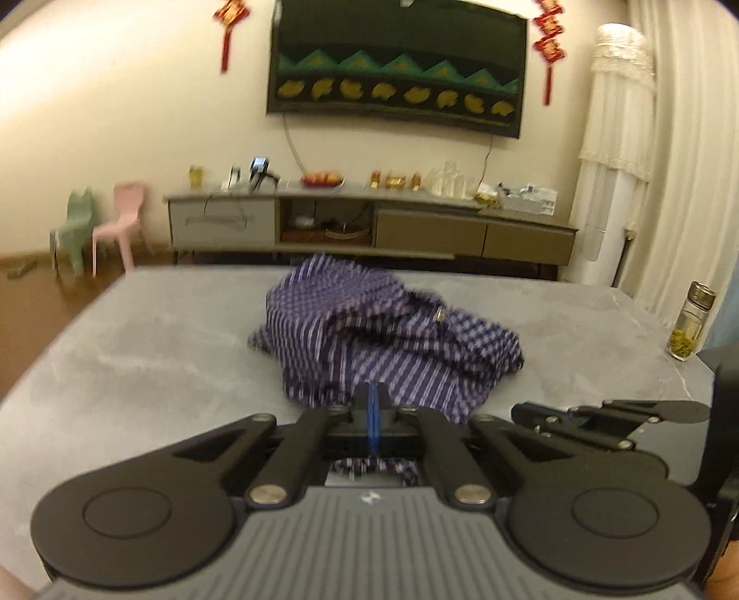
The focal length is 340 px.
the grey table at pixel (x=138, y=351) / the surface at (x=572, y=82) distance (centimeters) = 249
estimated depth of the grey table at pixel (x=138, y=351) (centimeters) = 43
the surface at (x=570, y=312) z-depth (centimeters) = 65
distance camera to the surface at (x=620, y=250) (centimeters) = 167
